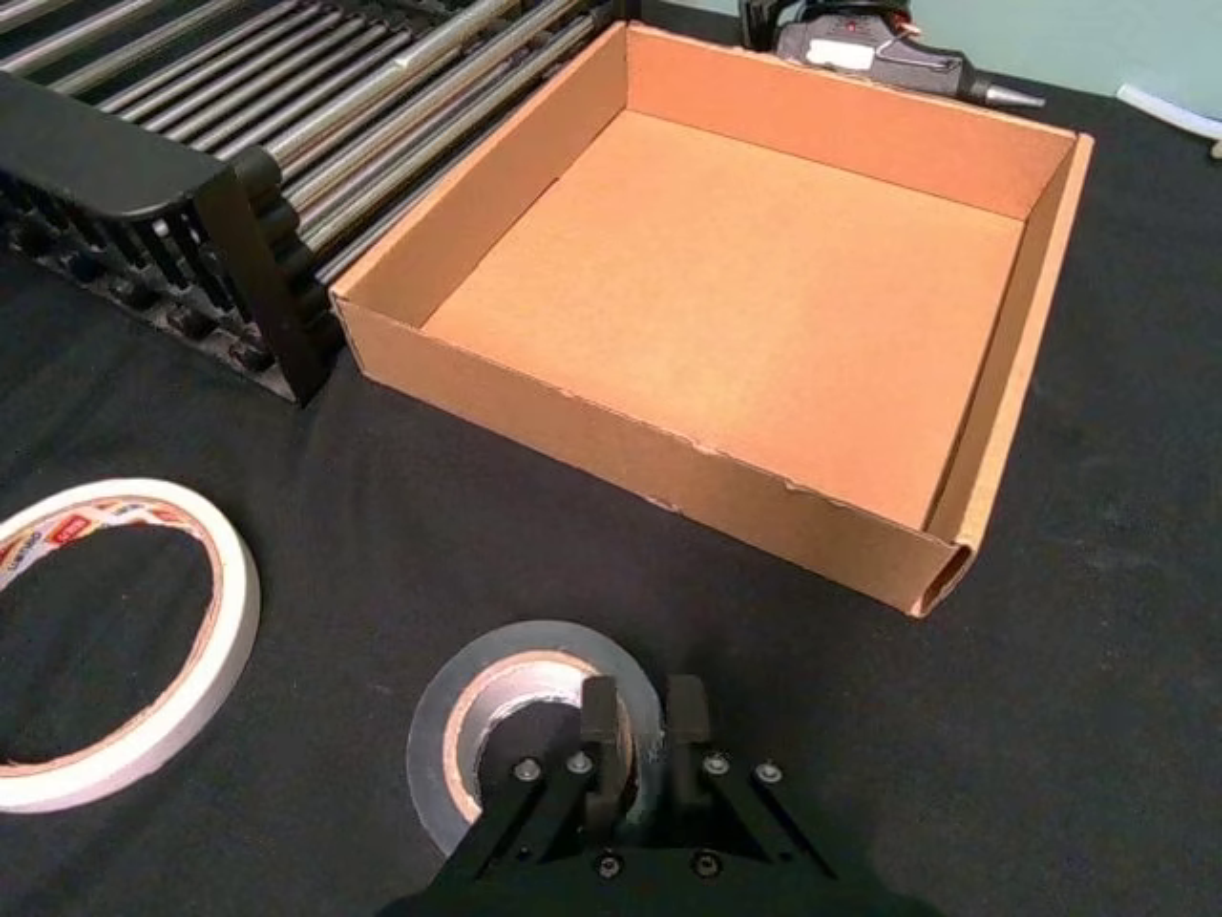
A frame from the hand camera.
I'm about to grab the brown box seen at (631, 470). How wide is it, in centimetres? 20.2 cm or so.
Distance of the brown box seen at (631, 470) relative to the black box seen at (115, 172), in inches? My estimate is 6.2 in.
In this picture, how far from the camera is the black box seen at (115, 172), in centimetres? Depth: 19.2 cm.
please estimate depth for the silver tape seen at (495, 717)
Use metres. Roughly 0.190 m.
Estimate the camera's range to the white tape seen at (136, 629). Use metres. It's 0.213 m away.
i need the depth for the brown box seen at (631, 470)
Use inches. It's about 9.0 in away.
